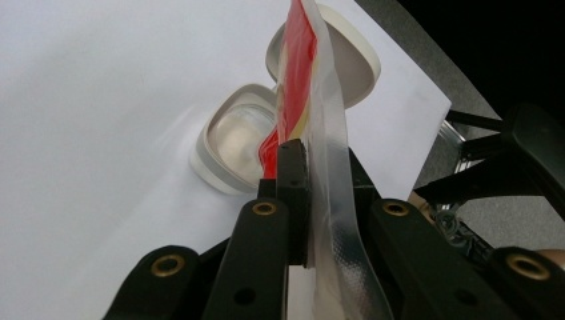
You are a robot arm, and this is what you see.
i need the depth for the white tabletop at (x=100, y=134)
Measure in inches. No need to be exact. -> About 11 in
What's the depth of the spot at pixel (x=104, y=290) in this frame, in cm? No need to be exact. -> About 25 cm
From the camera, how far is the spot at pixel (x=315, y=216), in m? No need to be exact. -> About 0.08 m
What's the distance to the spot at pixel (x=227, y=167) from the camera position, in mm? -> About 207 mm
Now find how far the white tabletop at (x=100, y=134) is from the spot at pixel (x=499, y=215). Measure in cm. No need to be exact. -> About 182 cm
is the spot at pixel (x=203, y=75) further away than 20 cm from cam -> Yes
